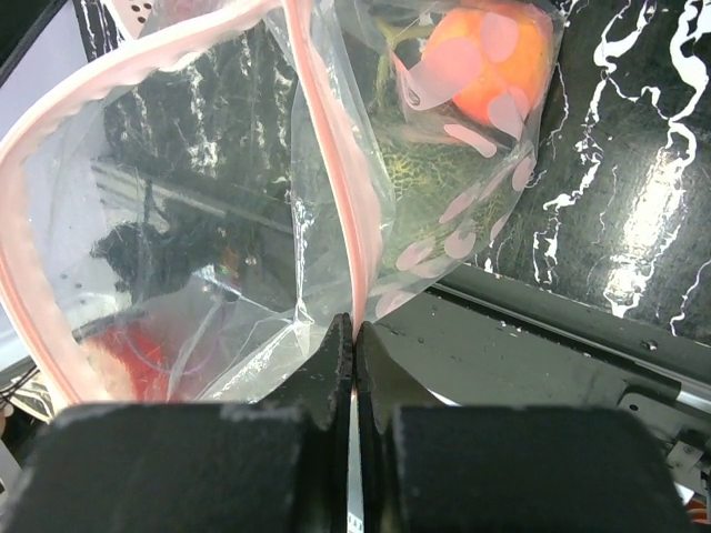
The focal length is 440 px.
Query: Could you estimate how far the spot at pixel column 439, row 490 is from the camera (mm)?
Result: 30 millimetres
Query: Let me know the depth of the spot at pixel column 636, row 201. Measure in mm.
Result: 298 millimetres
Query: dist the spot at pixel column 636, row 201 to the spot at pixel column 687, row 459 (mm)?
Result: 209 millimetres
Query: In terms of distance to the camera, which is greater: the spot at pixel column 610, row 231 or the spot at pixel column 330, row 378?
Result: The spot at pixel column 610, row 231
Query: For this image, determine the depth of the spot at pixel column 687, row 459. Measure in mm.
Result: 336 millimetres
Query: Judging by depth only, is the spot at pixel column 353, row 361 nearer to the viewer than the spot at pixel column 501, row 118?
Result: Yes
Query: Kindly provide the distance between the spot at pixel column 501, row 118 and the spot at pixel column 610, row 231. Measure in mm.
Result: 165 millimetres
